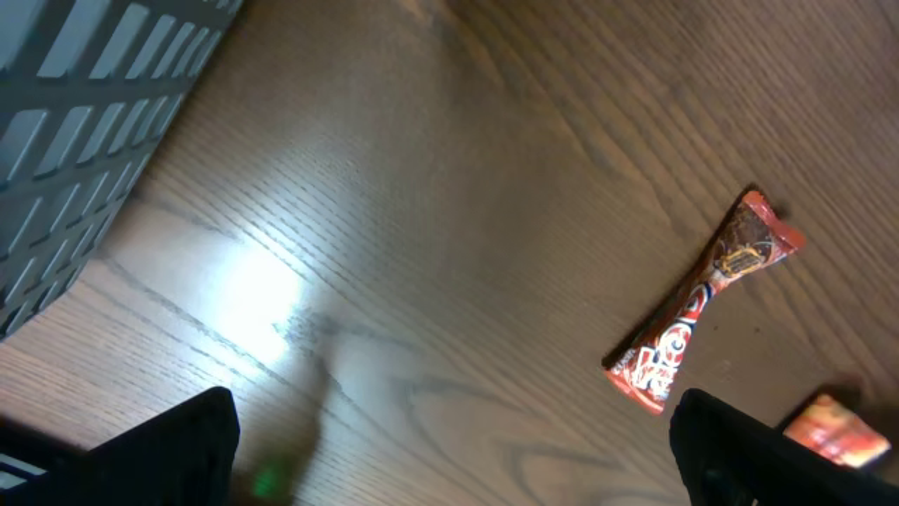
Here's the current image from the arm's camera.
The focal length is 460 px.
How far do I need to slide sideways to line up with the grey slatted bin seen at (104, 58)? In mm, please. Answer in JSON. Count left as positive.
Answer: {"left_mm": 115}
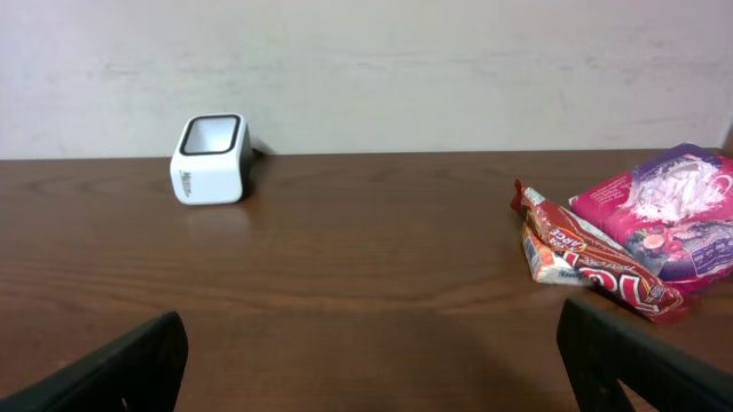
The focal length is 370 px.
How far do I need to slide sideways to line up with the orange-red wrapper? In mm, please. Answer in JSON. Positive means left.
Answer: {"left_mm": -204}
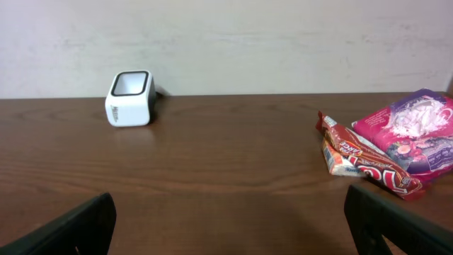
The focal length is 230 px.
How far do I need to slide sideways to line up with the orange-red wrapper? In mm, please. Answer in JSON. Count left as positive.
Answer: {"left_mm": -194}
